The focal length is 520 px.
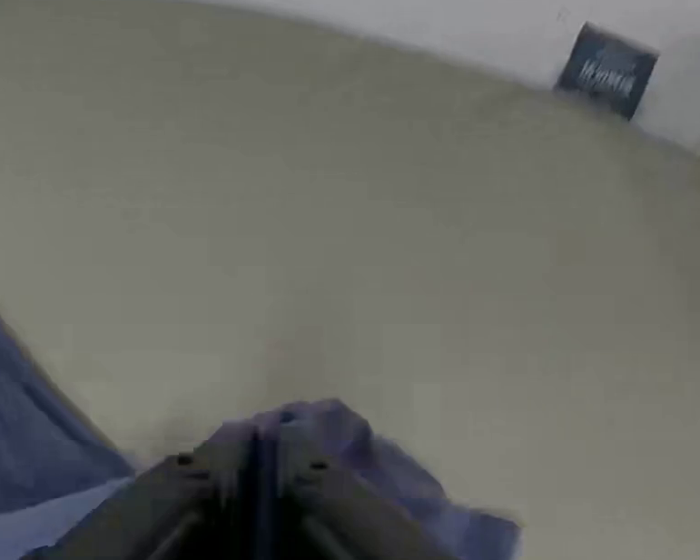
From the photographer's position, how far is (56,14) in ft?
2.289

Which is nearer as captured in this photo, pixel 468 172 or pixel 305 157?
pixel 305 157

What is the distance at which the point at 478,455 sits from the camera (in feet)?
1.206

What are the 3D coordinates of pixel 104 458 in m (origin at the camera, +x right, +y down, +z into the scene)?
(-0.145, 0.114, 0.282)

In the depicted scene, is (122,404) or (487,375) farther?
(487,375)

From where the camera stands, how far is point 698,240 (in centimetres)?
66.2

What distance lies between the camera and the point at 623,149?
83.9 centimetres

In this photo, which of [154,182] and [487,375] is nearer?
[487,375]

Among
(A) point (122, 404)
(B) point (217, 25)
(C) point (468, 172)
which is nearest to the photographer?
(A) point (122, 404)

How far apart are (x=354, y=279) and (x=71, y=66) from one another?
49.6cm

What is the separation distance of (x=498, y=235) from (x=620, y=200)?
0.274 meters

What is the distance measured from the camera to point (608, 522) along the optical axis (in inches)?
13.73

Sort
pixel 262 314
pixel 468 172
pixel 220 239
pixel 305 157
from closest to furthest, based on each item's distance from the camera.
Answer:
pixel 262 314 < pixel 220 239 < pixel 305 157 < pixel 468 172

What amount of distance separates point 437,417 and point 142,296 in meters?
0.243

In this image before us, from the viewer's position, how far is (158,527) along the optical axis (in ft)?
0.234

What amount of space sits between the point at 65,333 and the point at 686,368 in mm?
578

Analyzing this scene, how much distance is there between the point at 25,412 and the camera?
0.920ft

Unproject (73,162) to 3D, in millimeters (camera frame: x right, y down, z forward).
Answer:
(-278, -115, 459)

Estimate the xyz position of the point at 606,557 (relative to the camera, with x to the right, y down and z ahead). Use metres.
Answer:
(0.196, 0.210, 0.329)

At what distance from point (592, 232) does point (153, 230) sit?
508 mm

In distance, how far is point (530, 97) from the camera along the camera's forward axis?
0.894 meters

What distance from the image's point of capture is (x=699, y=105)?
0.878m

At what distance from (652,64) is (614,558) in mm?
877
